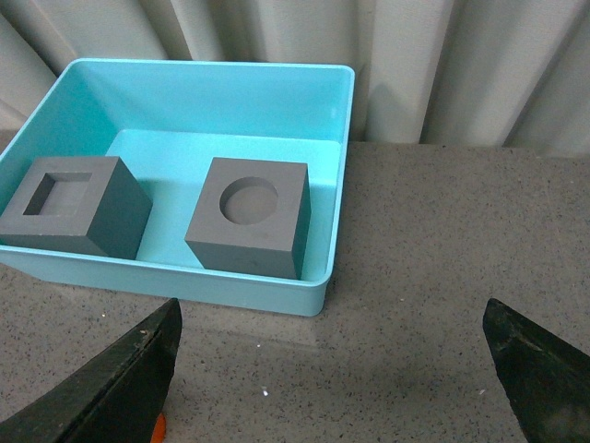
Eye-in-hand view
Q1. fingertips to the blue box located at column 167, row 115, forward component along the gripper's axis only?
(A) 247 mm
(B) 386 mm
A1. B

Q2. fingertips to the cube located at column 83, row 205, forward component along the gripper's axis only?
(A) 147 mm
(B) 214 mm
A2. B

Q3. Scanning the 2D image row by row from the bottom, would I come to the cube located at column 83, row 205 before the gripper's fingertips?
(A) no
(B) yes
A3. A

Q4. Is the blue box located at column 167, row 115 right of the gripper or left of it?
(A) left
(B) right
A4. A

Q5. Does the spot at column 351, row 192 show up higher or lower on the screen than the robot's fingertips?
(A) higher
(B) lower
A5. A

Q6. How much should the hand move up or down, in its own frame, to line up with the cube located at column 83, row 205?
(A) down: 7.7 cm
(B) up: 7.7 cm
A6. A

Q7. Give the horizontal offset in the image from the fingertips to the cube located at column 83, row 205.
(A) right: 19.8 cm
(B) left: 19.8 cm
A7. B

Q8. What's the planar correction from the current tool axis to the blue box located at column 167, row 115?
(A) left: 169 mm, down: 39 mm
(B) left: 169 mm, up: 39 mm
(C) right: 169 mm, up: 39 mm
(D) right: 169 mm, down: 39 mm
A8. A

